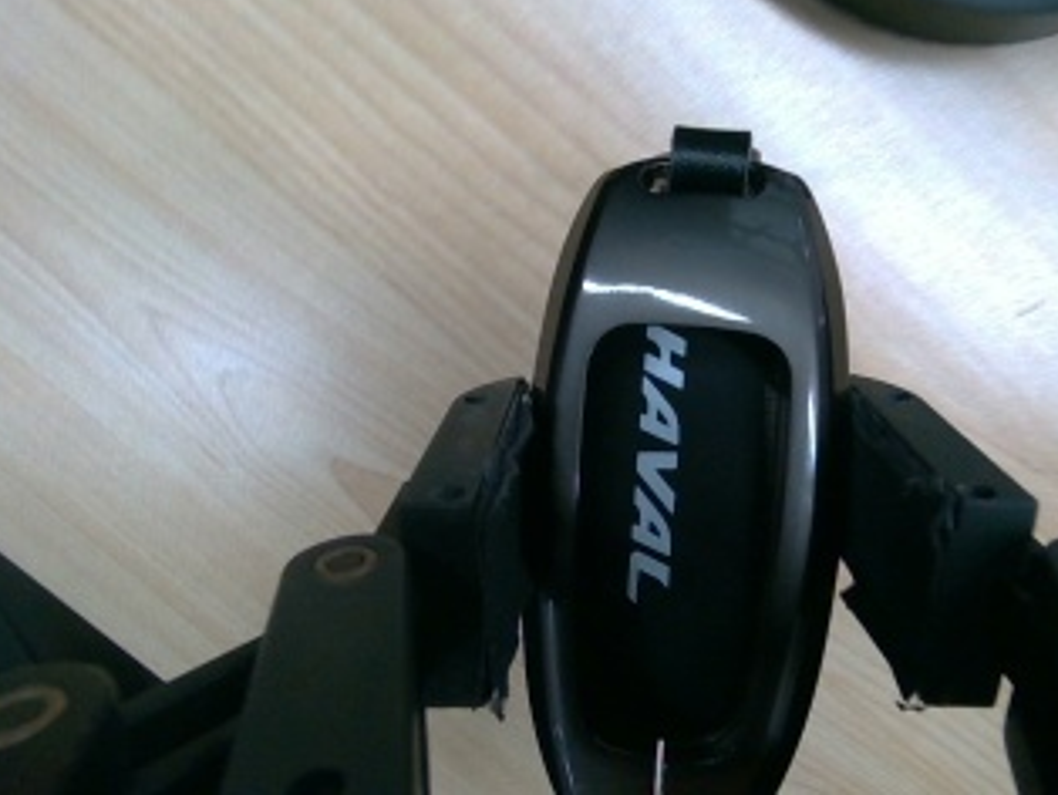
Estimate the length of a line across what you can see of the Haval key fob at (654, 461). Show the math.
True size ≈ 3.2 cm
Edges: (539, 455), (822, 470)
Size in pixels = √((822 - 539)² + (470 - 455)²) = 283 px
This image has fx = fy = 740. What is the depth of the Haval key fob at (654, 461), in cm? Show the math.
Distance = focal length × true size / size in pixels = 740 × 3.2 / 283 = 8.4 cm
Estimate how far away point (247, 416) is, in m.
0.228
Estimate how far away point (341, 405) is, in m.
0.225
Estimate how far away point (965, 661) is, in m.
0.072
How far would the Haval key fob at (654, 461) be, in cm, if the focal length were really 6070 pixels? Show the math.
Distance = focal length × true size / size in pixels = 6070 × 3.2 / 283 = 68.6 cm
